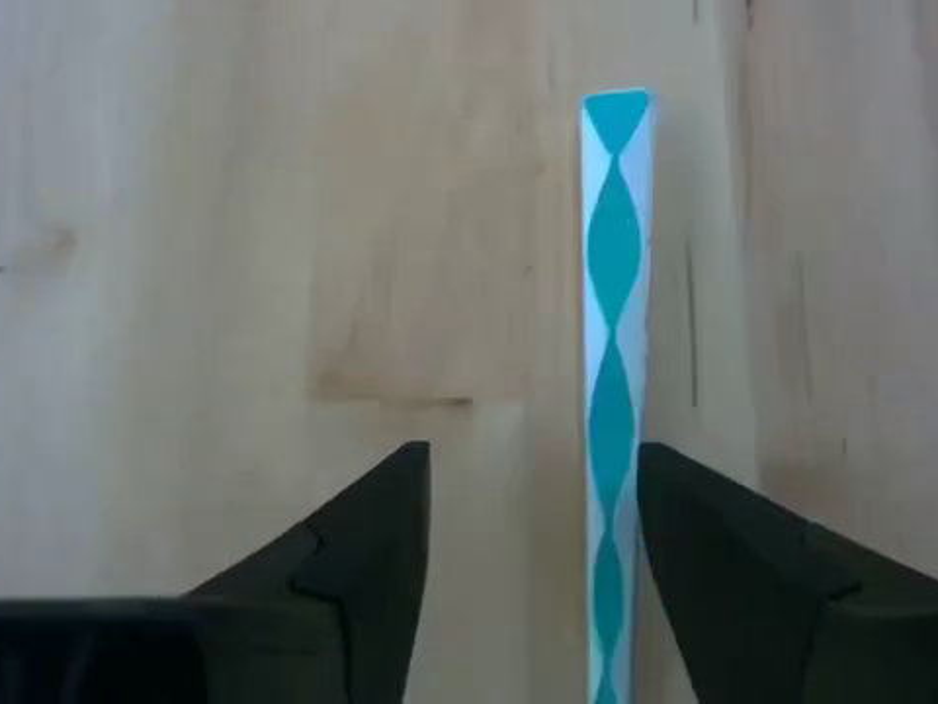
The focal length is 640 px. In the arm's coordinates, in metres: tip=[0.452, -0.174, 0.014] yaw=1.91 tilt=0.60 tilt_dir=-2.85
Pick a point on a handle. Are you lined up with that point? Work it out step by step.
Handle: pixel (616, 372)
Going straight down, the gripper lands at: (528, 473)
Offset right in the picture ≈ 0.016 m
Offset up in the picture ≈ 0.018 m
Picture right, in the arm's axes = (cos(yaw), sin(yaw)) = (cos(1.91), sin(1.91)) = (-0.333, 0.943)
Picture up, in the arm's axes = (-sin(yaw), cos(yaw)) = (-0.943, -0.333)
Move = offset right · picture right + offset up · picture up = 0.016 · (-0.333, 0.943) + 0.018 · (-0.943, -0.333) = (-0.022, 0.009) m
Target = tip + move = (0.452, -0.174) + (-0.022, 0.009) = (0.430, -0.165) m
Length of the move = √((-0.022)² + 0.009²) = 0.024 m
Lined up (within 0.02 m)? 0.024 ≥ 0.02, so no
